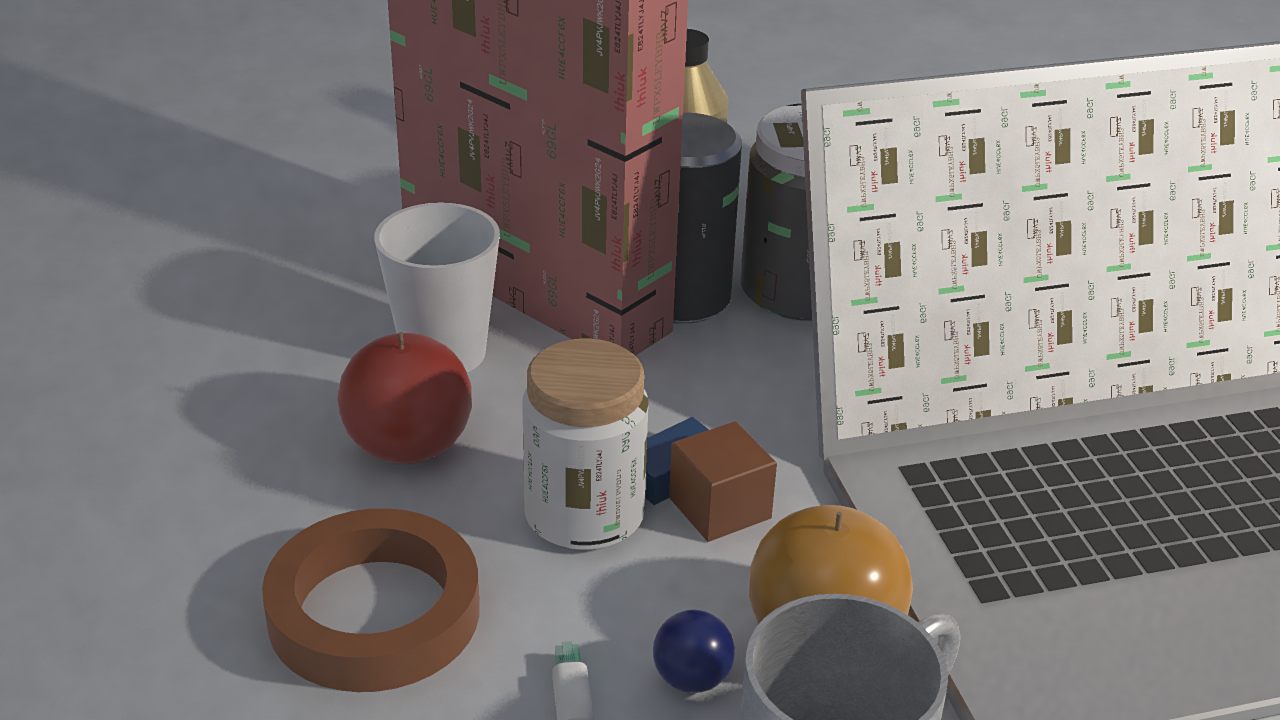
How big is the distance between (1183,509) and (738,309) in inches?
12.28

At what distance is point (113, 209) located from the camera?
1.140 meters

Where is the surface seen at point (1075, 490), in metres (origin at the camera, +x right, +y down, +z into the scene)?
(0.243, 0.073, 0.899)

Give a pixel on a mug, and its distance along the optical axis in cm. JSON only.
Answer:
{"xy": [847, 662], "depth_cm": 74.9}

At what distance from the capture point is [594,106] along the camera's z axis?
916 mm

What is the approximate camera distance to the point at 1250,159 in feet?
3.099

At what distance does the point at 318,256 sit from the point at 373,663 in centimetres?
40.1

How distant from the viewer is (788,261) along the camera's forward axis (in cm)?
102.0

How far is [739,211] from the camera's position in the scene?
3.807 feet

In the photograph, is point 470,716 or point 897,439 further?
point 897,439

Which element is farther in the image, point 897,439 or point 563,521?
point 897,439

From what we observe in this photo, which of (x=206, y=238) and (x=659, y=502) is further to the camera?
(x=206, y=238)

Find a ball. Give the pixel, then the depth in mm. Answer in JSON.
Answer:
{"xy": [693, 651], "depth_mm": 764}

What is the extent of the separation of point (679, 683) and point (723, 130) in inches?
14.85

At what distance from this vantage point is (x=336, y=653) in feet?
2.528

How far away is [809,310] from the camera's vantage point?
3.408ft

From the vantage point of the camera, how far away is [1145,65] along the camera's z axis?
915 mm

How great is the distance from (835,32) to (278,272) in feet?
1.891

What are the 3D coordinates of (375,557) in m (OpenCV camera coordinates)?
(-0.140, 0.105, 0.855)
